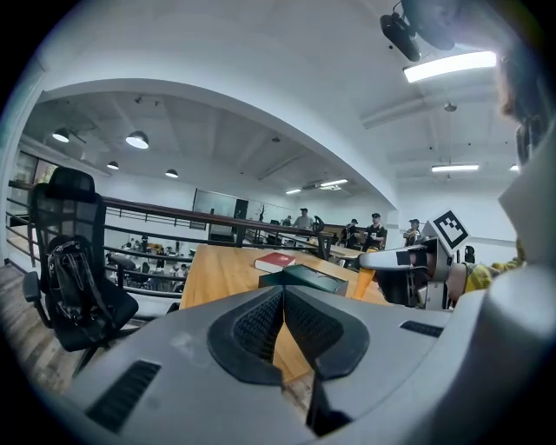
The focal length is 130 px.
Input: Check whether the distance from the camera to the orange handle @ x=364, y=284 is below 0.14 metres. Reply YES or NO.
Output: NO
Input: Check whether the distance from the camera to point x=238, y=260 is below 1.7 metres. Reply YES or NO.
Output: YES
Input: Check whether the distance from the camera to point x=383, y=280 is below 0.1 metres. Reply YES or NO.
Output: NO
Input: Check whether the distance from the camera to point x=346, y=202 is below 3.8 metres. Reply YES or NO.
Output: NO
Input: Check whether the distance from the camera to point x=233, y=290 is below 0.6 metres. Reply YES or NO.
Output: YES
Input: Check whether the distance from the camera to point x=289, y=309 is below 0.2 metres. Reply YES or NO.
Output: YES
